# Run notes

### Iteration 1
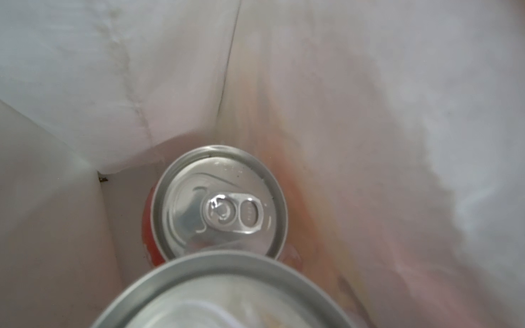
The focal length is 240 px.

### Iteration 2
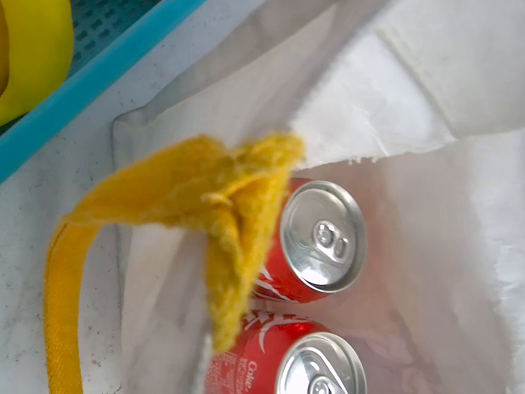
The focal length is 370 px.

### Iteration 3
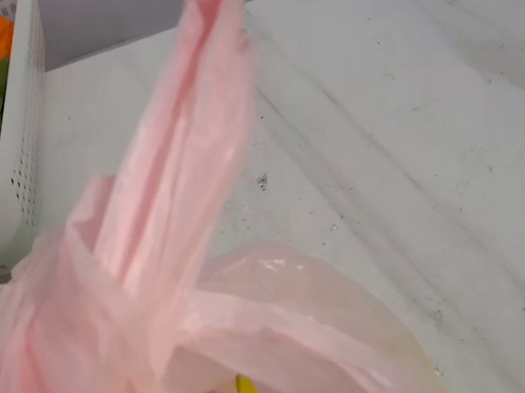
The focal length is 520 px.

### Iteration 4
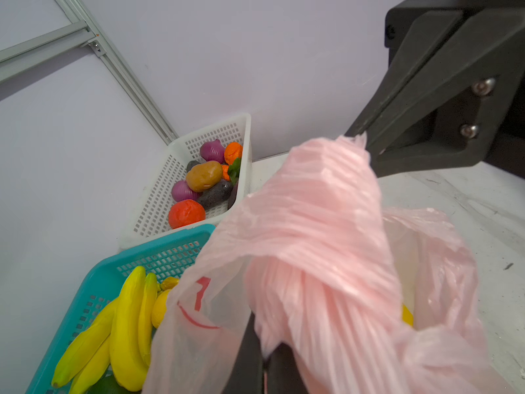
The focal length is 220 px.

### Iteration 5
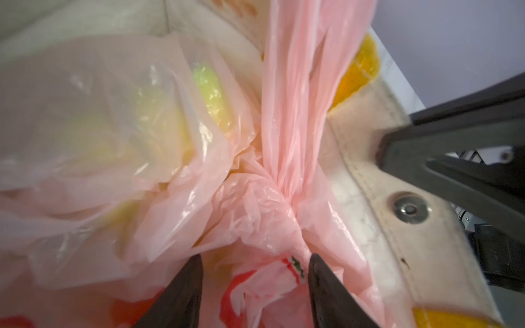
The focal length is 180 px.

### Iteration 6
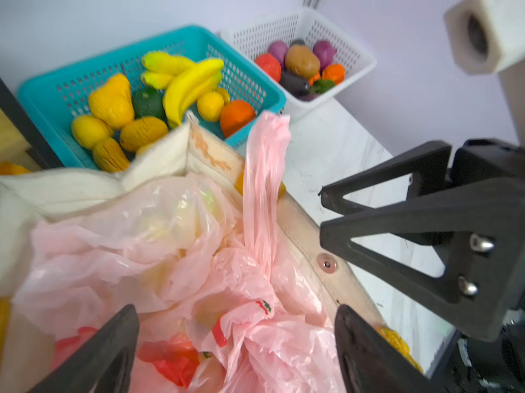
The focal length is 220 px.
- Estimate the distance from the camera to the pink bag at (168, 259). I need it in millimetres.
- I'd say 155 mm.
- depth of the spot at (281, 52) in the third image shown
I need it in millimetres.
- It's 470 mm away.
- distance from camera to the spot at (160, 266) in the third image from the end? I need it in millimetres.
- I'd estimate 392 mm.
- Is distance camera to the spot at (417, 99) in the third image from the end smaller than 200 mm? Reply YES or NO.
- YES.
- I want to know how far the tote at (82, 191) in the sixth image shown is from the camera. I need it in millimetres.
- 134 mm.
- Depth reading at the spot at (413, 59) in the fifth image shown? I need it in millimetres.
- About 510 mm.
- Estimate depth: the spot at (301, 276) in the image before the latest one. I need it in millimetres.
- 76 mm, roughly.
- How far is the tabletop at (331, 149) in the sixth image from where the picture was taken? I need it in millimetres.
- 556 mm or so.
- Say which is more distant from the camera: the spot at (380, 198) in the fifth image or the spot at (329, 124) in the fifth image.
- The spot at (380, 198) in the fifth image, I'd say.
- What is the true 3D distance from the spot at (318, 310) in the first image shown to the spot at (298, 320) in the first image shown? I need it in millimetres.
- Best guess: 7 mm.
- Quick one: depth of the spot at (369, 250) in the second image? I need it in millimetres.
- It's roughly 235 mm from the lens.
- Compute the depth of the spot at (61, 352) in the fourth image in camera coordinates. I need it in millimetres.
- That's 322 mm.
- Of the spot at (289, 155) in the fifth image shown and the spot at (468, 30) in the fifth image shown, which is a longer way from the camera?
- The spot at (468, 30) in the fifth image shown is further.
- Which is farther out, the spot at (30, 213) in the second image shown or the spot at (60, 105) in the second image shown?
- The spot at (30, 213) in the second image shown is further away.
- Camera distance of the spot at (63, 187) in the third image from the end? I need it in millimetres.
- Somewhere near 407 mm.
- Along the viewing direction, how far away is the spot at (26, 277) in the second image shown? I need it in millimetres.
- It's about 212 mm away.
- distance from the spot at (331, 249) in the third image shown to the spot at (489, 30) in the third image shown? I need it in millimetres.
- Best guess: 179 mm.
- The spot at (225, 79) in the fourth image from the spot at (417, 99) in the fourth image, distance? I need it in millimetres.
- Just about 527 mm.
